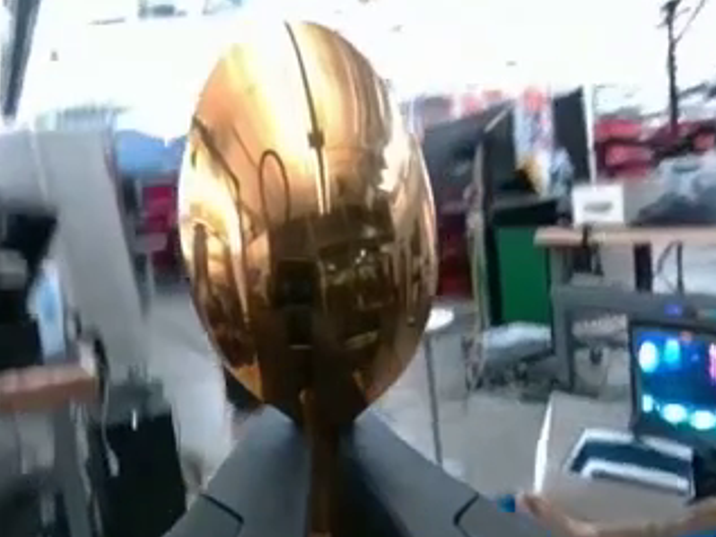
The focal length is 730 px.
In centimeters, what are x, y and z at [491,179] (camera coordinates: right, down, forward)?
(70.1, -47.7, 422.5)

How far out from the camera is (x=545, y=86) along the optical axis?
4390 mm

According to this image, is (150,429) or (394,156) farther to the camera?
(150,429)

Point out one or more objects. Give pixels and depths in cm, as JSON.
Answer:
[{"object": "gold spoon", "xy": [317, 210], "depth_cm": 9.0}]

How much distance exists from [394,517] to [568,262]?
395.9 centimetres

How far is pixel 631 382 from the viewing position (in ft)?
10.24

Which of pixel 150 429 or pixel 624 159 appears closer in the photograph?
pixel 150 429

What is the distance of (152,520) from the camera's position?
219.3 centimetres

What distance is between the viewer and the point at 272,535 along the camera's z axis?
2.57 inches

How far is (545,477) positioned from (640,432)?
0.29 meters

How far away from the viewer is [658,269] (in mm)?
3690

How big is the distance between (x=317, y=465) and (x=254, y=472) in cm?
1.9

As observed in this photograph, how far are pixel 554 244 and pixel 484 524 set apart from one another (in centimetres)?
375.6

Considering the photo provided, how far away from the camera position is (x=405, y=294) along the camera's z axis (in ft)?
0.31

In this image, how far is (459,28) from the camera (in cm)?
455.2

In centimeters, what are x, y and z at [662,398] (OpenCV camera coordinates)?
(116.2, 51.0, 304.0)

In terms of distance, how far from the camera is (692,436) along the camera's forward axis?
2850mm

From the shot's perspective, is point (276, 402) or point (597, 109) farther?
point (597, 109)
